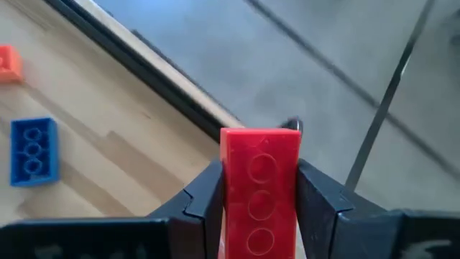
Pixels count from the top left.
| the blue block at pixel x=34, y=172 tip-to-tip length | 6.6 cm. |
